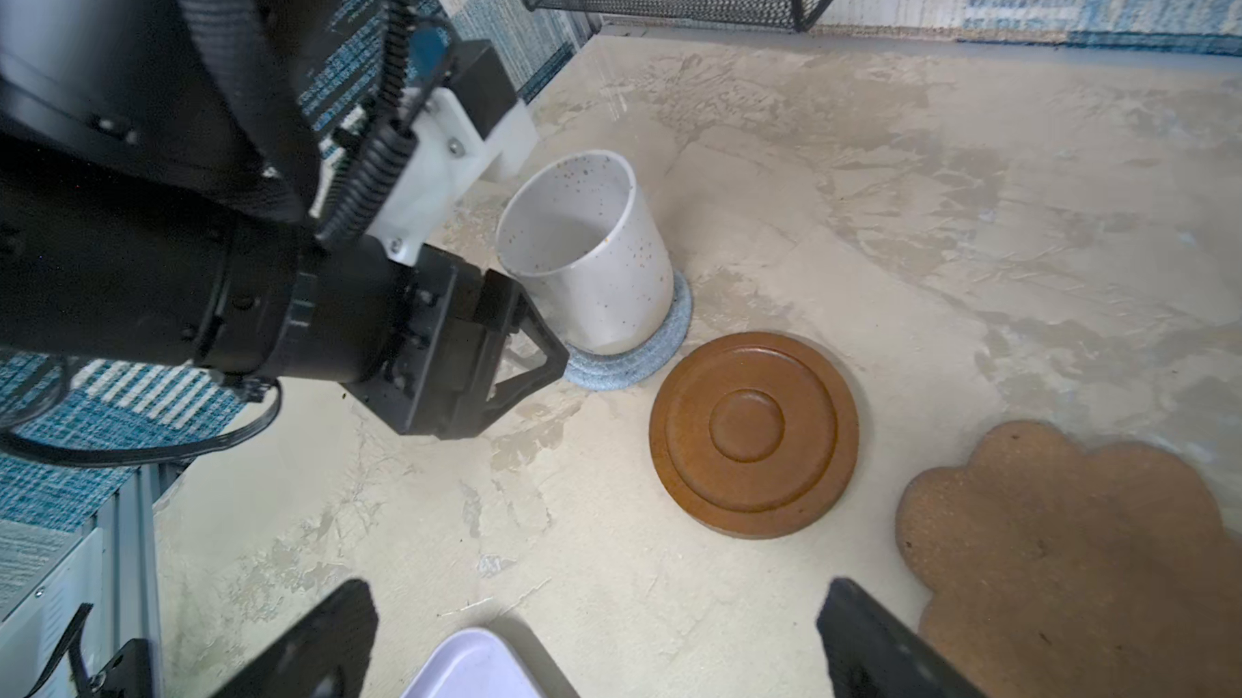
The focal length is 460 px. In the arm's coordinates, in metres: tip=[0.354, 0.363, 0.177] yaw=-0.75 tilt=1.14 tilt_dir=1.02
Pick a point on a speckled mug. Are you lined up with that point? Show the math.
Speckled mug: pixel (589, 257)
Where the gripper would land if it went straight down: (728, 665)
Error right in the picture ~ -0.024 m
Error up in the picture ~ 0.158 m
Picture right, in the arm's axes = (cos(yaw), sin(yaw)) = (cos(-0.75), sin(-0.75)) = (0.732, -0.682)
Picture up, in the arm's axes = (-sin(yaw), cos(yaw)) = (0.682, 0.732)
Move = error right * picture right + error up * picture up = -0.024 * (0.732, -0.682) + 0.158 * (0.682, 0.732) = (0.090, 0.132) m
Goal = tip + move = (0.354, 0.363) + (0.090, 0.132) = (0.444, 0.495) m
Distance to move = sqrt(0.090**2 + 0.132**2) = 0.160 m
Lined up (within 0.02 m)? 0.160 >= 0.02, so no
